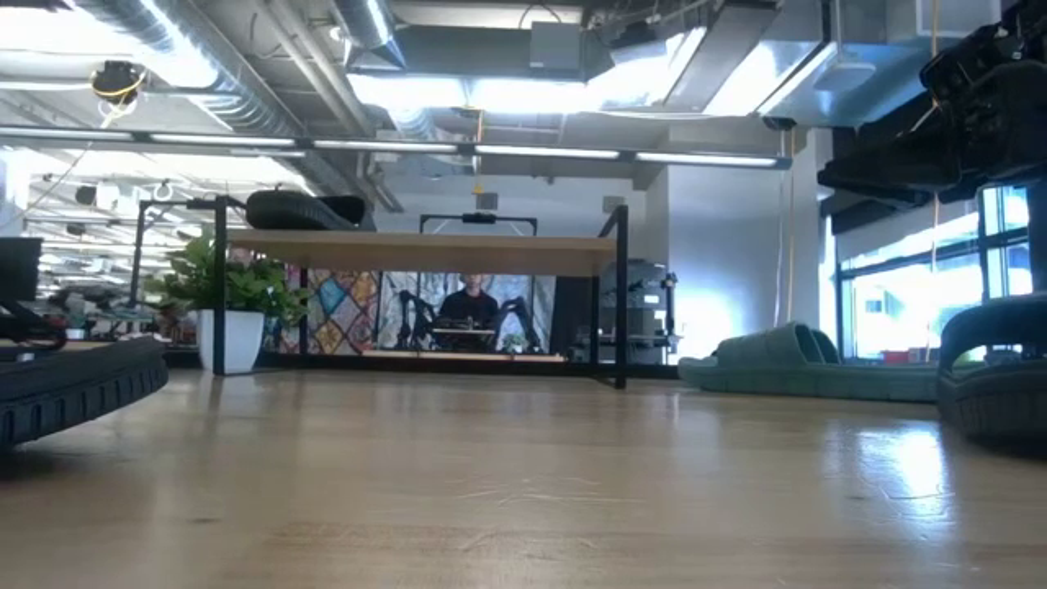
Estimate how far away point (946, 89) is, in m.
0.407
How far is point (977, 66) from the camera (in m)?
0.375
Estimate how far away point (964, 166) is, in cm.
35.5
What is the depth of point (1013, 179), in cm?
37.9
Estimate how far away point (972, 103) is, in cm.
38.0
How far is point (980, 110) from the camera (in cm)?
37.0
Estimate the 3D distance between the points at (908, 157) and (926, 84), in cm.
9.1
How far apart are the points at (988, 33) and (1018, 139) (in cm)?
10.2
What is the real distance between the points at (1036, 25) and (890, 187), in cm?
12.6
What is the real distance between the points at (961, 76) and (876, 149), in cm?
8.0
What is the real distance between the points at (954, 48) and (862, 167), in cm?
10.1
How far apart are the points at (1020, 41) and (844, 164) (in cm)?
12.2
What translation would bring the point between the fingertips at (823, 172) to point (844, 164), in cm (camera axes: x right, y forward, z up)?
0.4, -2.0, 0.1
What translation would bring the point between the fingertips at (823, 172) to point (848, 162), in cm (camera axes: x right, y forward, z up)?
0.6, -2.2, 0.2
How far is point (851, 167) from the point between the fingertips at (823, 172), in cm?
2.4
